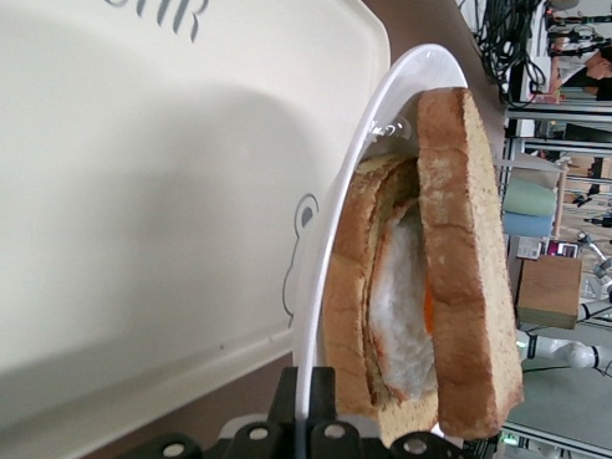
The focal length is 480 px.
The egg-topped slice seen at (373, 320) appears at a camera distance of 18.2 cm.
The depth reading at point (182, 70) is 23.0 cm.
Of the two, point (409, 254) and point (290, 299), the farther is point (290, 299).
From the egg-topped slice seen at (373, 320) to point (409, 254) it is 3.5 cm.
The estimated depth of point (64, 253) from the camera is 19.1 cm.
